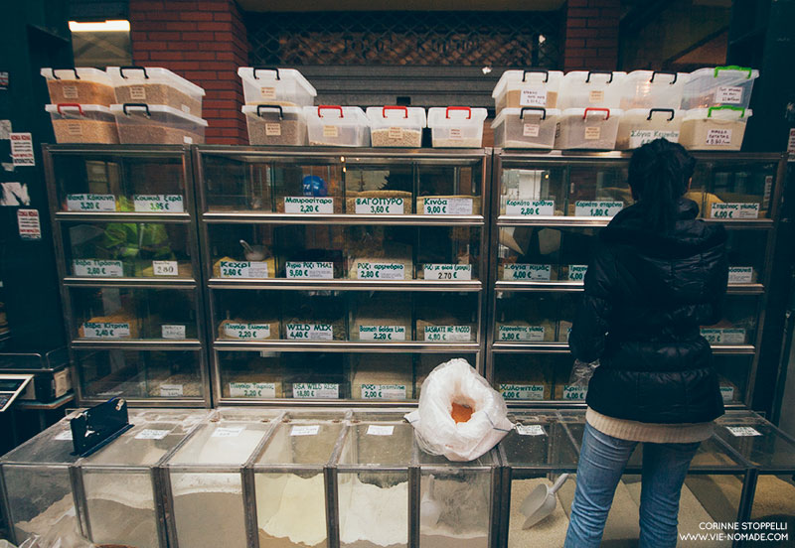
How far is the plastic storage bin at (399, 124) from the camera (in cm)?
220.9
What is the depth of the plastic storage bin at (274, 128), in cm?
223.8
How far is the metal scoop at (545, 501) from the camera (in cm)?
206.6
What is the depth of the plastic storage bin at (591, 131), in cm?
216.2
